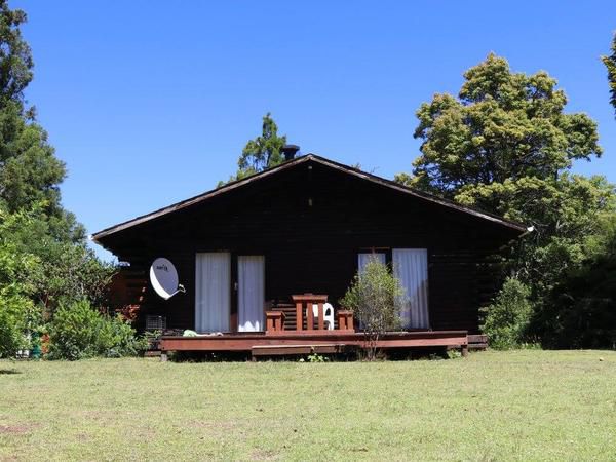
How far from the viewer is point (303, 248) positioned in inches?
655

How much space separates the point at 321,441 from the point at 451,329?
10792 millimetres

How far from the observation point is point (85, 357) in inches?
581

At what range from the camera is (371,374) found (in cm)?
1119

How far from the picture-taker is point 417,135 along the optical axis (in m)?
31.9

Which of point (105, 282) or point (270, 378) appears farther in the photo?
point (105, 282)

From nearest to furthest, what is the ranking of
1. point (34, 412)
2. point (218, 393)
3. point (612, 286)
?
point (34, 412) → point (218, 393) → point (612, 286)

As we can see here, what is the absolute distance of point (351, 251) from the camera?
16578 mm

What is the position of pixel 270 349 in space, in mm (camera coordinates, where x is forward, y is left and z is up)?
(13820, 749, -2372)

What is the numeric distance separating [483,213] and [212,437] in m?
10.9

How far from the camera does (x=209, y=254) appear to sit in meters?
16.7

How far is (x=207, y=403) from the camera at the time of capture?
8414mm

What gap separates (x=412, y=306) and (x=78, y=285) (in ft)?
26.7

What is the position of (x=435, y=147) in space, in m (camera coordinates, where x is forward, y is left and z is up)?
(29.66, -5.49, 3.59)

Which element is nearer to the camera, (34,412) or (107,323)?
(34,412)

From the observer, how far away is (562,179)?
2808cm

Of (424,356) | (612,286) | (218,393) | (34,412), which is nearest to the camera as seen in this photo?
(34,412)

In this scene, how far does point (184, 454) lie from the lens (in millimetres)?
5812

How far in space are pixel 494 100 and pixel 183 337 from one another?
65.9ft

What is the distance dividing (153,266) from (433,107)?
61.4ft

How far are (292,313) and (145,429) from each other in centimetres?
965

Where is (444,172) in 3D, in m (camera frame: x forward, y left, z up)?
(29.91, -5.89, 2.51)
